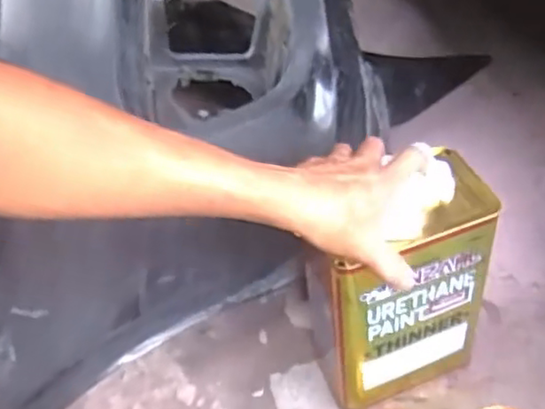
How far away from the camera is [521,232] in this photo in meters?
0.83

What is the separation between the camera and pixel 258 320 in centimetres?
81.7

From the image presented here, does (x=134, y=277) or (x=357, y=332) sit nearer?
(x=357, y=332)

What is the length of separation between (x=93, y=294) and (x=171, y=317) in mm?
85

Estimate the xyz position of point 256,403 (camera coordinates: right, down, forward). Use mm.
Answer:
(-17, 225, 738)

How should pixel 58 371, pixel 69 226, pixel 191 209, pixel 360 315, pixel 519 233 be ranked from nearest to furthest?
pixel 191 209 < pixel 360 315 < pixel 69 226 < pixel 58 371 < pixel 519 233

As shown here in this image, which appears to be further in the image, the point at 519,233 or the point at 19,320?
the point at 519,233

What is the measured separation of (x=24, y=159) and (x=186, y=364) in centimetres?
46.3

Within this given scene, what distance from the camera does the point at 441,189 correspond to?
1.931 ft

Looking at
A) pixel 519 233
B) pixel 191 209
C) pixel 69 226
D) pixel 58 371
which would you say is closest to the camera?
pixel 191 209

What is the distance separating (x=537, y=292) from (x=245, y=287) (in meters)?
0.35

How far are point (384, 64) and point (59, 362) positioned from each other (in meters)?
0.58

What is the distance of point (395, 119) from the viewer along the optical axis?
96.9 cm

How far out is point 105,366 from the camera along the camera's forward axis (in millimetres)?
716

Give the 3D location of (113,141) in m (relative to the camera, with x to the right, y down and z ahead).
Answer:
(-0.095, -0.038, 0.406)

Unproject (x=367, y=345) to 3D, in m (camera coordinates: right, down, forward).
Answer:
(0.091, 0.135, 0.615)

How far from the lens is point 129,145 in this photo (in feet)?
1.35

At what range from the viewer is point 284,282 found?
2.521 feet

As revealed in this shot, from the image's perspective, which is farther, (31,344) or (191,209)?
(31,344)

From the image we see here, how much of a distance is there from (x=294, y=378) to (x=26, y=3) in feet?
1.58

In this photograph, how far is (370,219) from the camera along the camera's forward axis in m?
0.51

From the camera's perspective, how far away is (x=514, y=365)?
71.3cm

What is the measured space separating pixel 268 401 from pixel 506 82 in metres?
0.65
